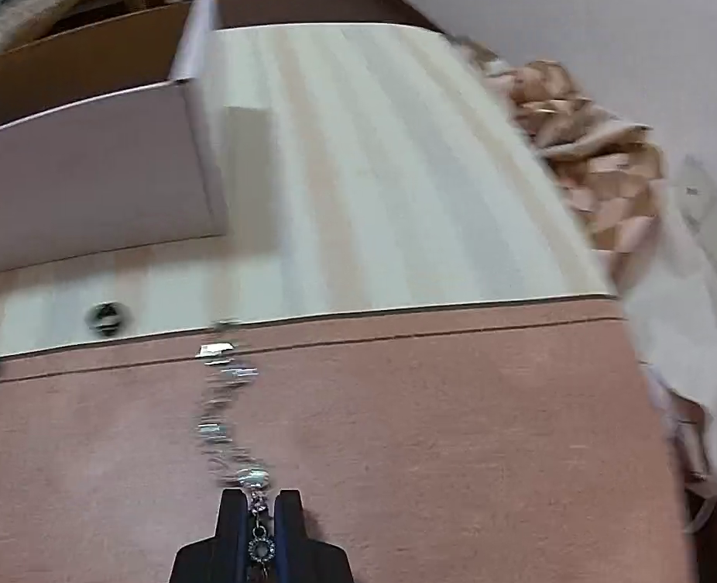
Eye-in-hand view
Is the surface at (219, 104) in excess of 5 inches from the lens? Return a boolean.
True

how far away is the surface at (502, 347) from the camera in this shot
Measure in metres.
0.162 metres

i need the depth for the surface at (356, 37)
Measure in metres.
0.348 metres

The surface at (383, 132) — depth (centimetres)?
24.7 centimetres

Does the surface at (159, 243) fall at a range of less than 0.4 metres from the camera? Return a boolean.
True

